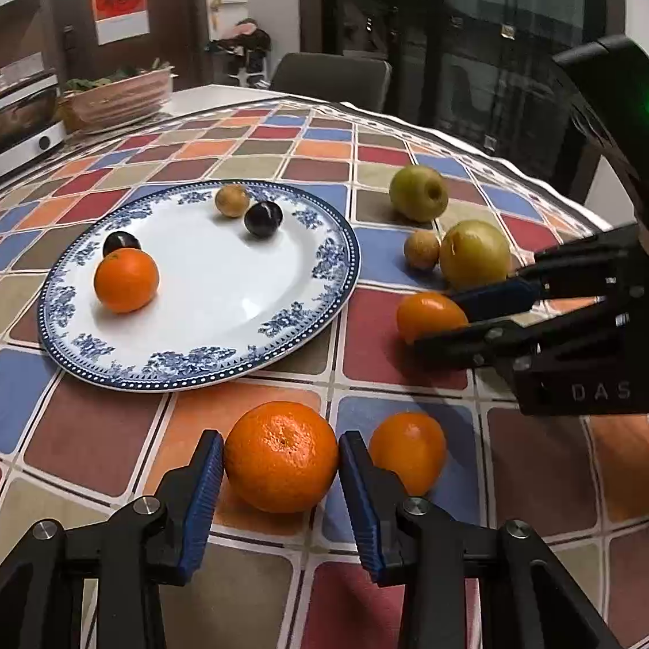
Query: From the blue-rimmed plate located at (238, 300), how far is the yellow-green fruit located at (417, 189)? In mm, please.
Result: ~164 mm.
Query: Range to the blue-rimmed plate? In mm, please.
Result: ~203 mm.
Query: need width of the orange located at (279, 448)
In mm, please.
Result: ~38 mm.
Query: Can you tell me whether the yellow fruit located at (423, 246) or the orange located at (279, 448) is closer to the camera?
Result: The orange.
